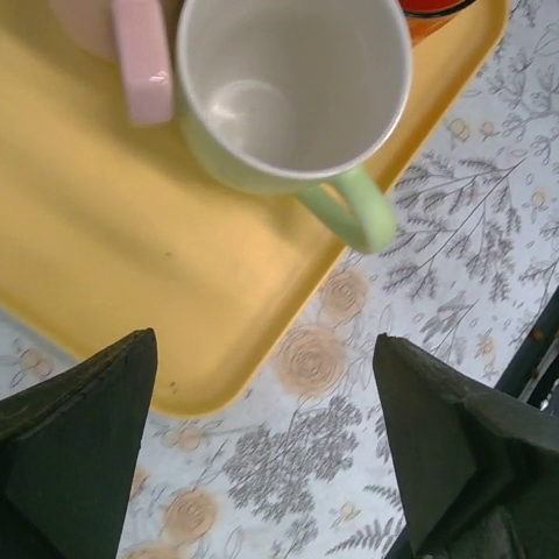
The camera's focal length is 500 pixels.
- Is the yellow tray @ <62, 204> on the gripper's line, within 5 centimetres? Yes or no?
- no
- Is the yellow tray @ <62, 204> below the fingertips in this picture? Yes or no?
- no
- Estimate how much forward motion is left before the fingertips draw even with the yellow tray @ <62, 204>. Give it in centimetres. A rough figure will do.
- 11 centimetres
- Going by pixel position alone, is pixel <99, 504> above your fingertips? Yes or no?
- no
